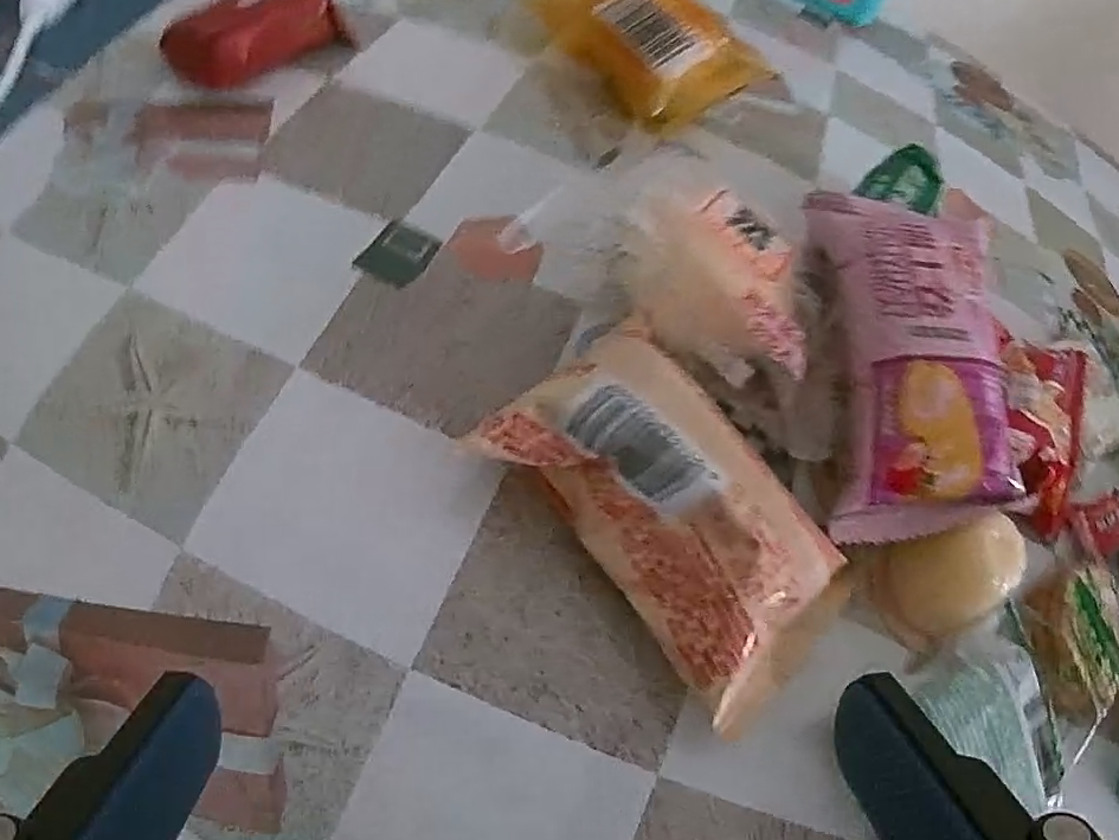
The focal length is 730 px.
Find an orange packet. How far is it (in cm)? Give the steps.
Location: (676, 528)
Edges: (609, 578), (756, 451)
Size in pixels = sqrt((756 - 609)^2 + (578 - 451)^2) = 194 px
Physical size: about 4.7 cm
Depth = focal length * physical size / size in pixels = 730 * 4.7 / 194 = 17.7 cm
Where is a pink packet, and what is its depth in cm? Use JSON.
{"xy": [919, 369], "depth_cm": 17.4}
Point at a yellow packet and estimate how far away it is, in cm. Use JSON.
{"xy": [647, 37], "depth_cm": 24.0}
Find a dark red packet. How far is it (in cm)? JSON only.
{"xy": [250, 33], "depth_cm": 22.7}
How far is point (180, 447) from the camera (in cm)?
18.2
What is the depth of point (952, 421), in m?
0.171
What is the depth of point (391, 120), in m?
0.249
